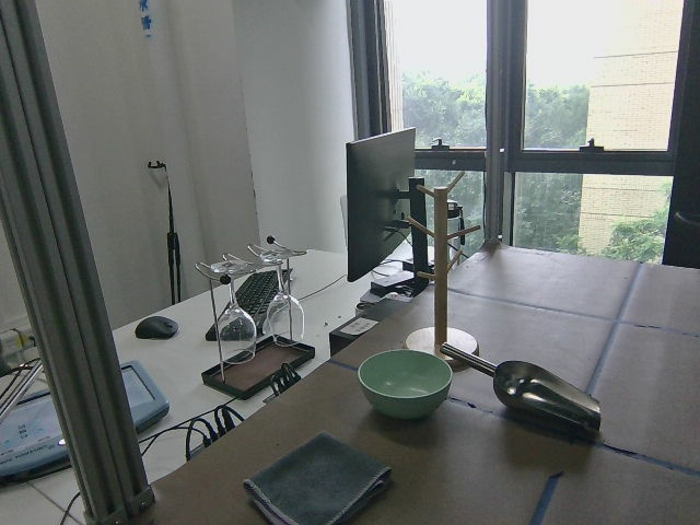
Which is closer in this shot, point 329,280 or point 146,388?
point 146,388

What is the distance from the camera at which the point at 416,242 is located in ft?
4.979

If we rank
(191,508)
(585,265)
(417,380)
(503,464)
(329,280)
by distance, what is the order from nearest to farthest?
(191,508), (503,464), (417,380), (585,265), (329,280)

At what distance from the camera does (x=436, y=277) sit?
2.896 feet

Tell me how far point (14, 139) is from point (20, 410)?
2.540ft

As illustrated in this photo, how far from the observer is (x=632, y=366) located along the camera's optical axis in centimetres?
90.2

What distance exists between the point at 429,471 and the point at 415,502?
60mm

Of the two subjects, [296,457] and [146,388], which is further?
[146,388]

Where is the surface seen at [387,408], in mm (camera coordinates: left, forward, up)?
(-56, 766, -215)

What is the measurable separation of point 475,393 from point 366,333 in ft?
1.089

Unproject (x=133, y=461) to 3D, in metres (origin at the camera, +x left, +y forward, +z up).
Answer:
(0.252, 0.591, -0.228)

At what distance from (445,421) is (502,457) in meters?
0.110

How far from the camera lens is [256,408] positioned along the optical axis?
38.52 inches

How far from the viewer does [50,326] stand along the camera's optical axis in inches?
19.58

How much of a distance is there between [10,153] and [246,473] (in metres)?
0.467

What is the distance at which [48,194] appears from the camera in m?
0.478

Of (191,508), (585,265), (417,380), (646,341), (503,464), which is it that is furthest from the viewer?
(585,265)

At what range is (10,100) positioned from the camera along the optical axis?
439 mm

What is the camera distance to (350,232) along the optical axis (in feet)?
4.151

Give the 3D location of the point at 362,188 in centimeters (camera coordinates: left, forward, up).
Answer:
(-3.0, 128.4, 19.4)

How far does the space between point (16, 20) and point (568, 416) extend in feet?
2.549

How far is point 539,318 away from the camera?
1.154 m

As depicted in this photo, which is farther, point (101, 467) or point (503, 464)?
point (503, 464)
